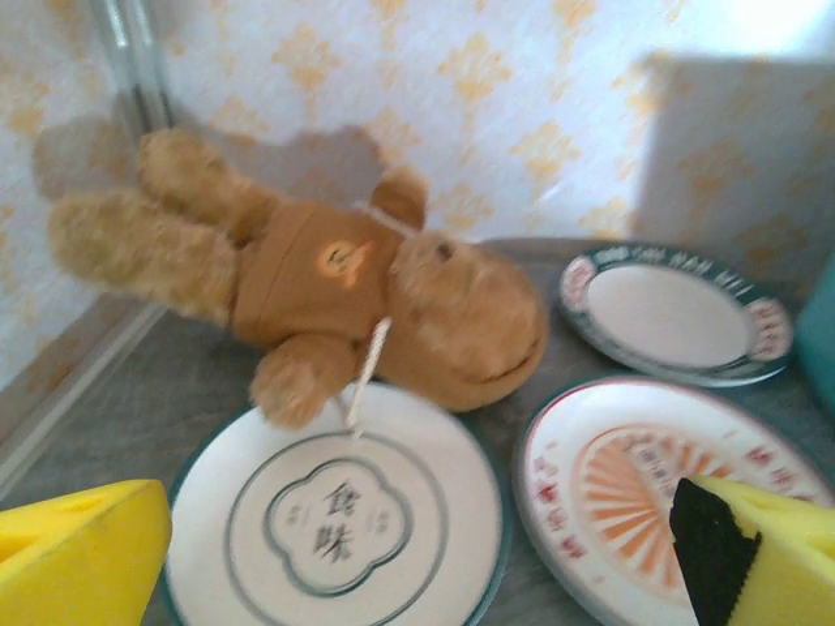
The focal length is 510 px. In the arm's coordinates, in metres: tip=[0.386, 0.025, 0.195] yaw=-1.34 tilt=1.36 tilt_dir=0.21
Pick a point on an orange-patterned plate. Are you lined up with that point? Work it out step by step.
Orange-patterned plate: at (604, 455)
Where the gripper would land if lowered vertically: below the image
Offset right in the image ~ 0.125 m
Offset up in the image ~ 0.143 m
Image right, in the arm's axes = (cos(yaw), sin(yaw)) = (cos(-1.34), sin(-1.34)) = (0.229, -0.973)
Image up, in the arm's axes = (-sin(yaw), cos(yaw)) = (0.973, 0.229)
Move = offset right * image right + offset up * image up = 0.125 * (0.229, -0.973) + 0.143 * (0.973, 0.229) = (0.168, -0.089) m
Target = tip + move = (0.386, 0.025) + (0.168, -0.089) = (0.554, -0.064) m
Distance to move = sqrt(0.168**2 + (-0.089)**2) = 0.190 m
Lined up (within 0.02 m)? 0.190 >= 0.02, so no
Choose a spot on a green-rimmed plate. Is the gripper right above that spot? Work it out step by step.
Green-rimmed plate: at (666, 309)
Where the gripper would land if lowered vertically: below the image
Offset right in the image ~ 0.218 m
Offset up in the image ~ 0.288 m
Image right, in the arm's axes = (cos(yaw), sin(yaw)) = (cos(-1.34), sin(-1.34)) = (0.229, -0.973)
Image up, in the arm's axes = (-sin(yaw), cos(yaw)) = (0.973, 0.229)
Move = offset right * image right + offset up * image up = 0.218 * (0.229, -0.973) + 0.288 * (0.973, 0.229) = (0.330, -0.146) m
Target = tip + move = (0.386, 0.025) + (0.330, -0.146) = (0.716, -0.121) m
Distance to move = sqrt(0.330**2 + (-0.146)**2) = 0.361 m
Lined up (within 0.02 m)? 0.361 >= 0.02, so no
